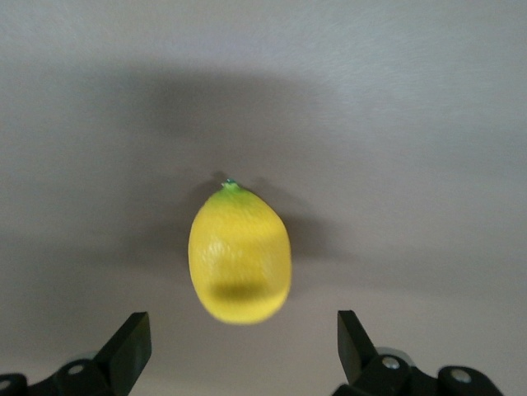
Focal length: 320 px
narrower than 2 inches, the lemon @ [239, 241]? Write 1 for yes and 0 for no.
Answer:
0
